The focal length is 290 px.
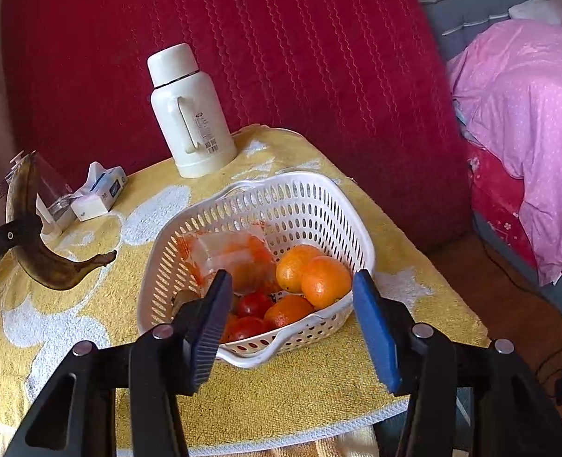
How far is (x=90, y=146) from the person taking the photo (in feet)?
2.765

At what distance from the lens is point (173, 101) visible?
42.3 cm

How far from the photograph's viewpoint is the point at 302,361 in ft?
0.621

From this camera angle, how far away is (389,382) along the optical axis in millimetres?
69

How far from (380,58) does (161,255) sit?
96.4 cm

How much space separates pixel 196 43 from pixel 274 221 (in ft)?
2.693

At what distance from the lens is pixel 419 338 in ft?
0.239

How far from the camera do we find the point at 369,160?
37.06 inches

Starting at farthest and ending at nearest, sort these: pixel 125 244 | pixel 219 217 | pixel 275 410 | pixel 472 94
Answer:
pixel 472 94 → pixel 125 244 → pixel 219 217 → pixel 275 410

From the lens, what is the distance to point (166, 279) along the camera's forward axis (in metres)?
0.223

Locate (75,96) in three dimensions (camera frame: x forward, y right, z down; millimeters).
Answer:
(763, -763, -460)

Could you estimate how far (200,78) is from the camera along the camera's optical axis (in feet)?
1.430

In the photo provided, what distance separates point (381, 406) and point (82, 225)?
59.8 centimetres

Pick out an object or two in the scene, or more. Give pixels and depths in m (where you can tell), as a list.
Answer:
- white slotted basket (293, 198): 0.270 m
- floor (547, 430)
- clear packet (233, 256)

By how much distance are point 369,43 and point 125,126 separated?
89.8 cm

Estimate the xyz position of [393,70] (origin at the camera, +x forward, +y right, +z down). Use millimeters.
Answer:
(841, 395, -549)

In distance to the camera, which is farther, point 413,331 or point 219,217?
point 219,217

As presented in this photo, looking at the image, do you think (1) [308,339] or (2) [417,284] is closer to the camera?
(1) [308,339]
